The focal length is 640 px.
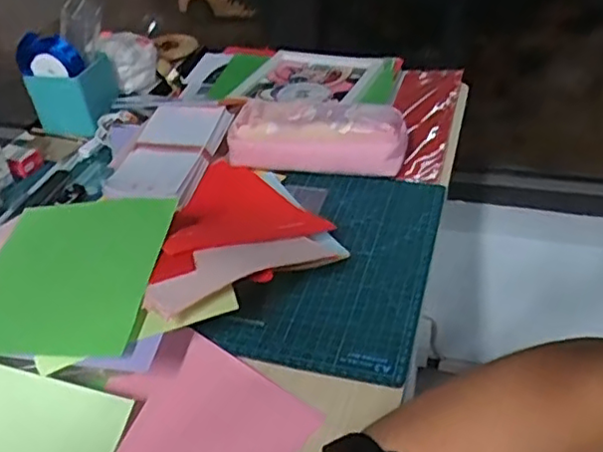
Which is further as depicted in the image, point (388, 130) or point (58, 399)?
point (388, 130)

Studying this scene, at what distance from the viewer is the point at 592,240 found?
3.930ft

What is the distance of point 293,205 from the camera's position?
2.282ft

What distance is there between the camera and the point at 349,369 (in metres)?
0.533

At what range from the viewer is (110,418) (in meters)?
0.491

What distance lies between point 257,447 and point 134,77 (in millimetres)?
618

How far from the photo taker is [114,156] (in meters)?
0.794

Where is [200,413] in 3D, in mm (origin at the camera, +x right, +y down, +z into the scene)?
(-79, 146, 500)

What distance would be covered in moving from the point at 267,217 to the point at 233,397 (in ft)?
0.743

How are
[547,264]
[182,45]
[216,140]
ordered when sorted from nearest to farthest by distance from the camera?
[216,140], [182,45], [547,264]

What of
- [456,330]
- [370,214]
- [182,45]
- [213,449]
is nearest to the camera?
[213,449]

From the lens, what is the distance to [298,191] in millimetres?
729

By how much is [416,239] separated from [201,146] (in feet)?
0.922

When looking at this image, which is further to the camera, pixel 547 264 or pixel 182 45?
pixel 547 264

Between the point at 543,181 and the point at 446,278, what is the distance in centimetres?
27.2

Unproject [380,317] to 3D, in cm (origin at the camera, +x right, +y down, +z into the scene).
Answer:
(7.1, 8.2, 57.7)

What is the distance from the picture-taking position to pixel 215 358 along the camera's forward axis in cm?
53.9

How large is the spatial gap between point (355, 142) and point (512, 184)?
0.657 meters

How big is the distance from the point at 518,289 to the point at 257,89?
0.700m

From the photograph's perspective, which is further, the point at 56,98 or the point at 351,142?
the point at 56,98

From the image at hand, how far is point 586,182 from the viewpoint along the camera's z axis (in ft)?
4.082

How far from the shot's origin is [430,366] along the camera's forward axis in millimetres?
1440

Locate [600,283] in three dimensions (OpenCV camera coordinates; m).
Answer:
(0.580, 0.111, 1.241)
